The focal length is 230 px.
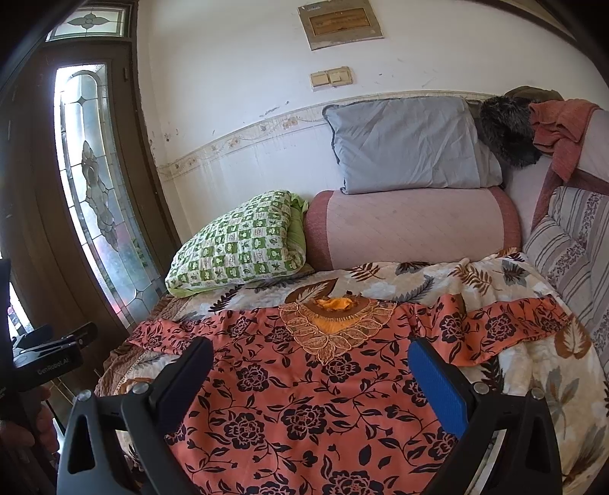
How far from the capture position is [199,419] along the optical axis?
322 millimetres

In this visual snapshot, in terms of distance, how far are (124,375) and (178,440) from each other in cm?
31.9

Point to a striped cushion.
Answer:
(571, 248)

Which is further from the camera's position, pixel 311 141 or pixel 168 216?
pixel 168 216

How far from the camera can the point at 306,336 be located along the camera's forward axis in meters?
0.520

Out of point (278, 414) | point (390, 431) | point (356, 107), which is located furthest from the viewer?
point (356, 107)

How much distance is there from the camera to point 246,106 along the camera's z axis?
0.889 meters

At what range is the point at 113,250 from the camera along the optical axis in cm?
85.2

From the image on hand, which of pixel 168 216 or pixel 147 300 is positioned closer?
pixel 147 300

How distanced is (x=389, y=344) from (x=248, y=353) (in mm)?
311

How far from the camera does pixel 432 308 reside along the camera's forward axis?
0.473 meters

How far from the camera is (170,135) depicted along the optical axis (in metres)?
1.040

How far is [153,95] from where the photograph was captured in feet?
2.954

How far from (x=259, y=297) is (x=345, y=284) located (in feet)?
0.865

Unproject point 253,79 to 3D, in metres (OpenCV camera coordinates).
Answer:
(-0.261, -0.889, 0.810)

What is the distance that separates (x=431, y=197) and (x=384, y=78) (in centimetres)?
55.1

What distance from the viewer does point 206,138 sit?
1013 mm

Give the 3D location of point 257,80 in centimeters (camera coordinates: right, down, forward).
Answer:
(-23.9, -87.2, 81.2)
